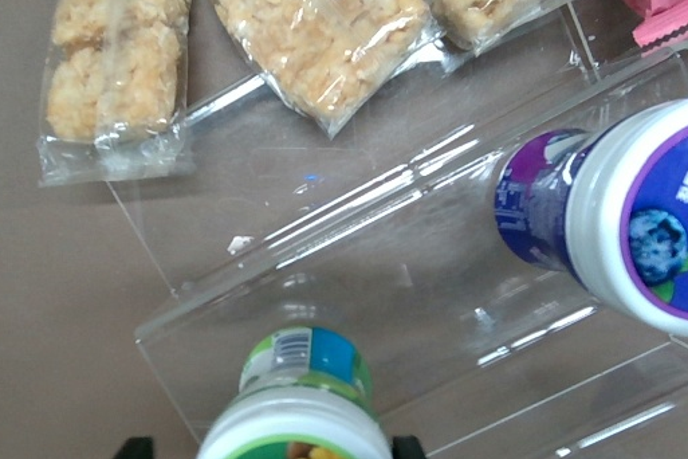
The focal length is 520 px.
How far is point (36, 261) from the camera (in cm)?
29.8
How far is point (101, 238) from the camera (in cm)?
29.4
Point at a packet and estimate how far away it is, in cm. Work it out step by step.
Pixel: (113, 97)
Edges: (46, 66), (186, 69)
Size in the image = √((186 - 46)² + (69 - 66)²) = 140 px
Physical size ≈ 6.9 cm
Distance from the camera = focal length · physical size / size in the image = 520 · 6.9 / 140 = 25.6 cm
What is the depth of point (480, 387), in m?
0.292
